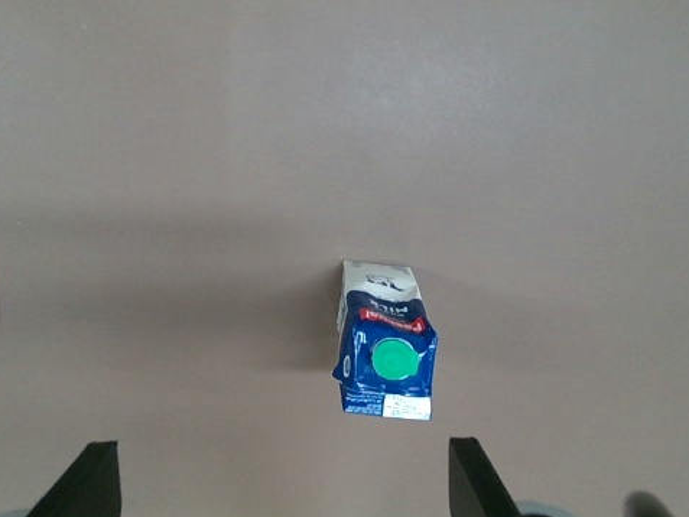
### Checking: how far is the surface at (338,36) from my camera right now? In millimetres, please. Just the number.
577

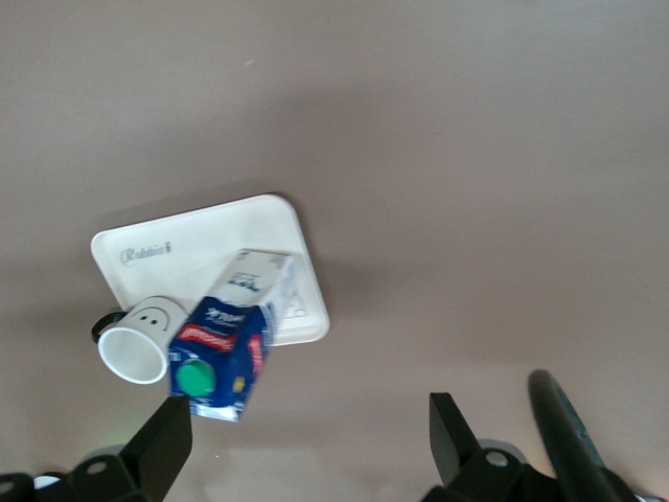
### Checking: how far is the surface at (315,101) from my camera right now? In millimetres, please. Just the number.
447

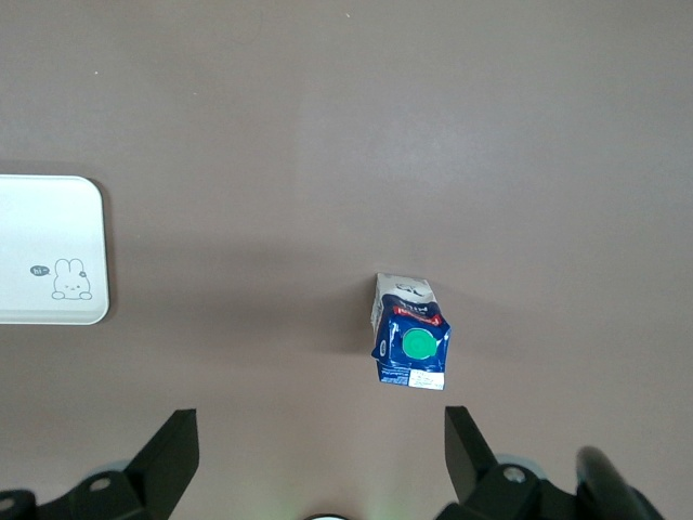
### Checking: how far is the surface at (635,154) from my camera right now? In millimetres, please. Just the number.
611

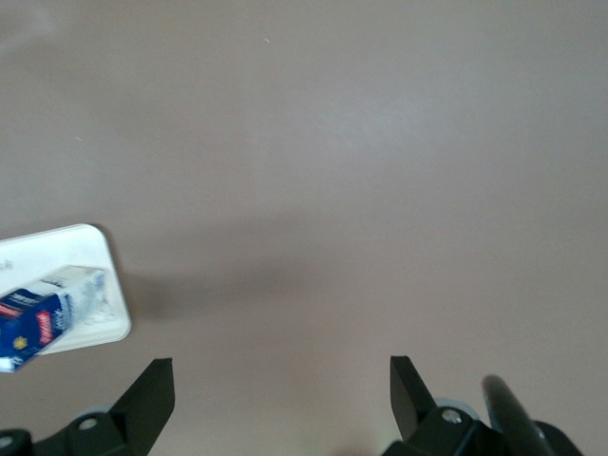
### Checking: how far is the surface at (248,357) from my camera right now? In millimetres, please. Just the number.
683

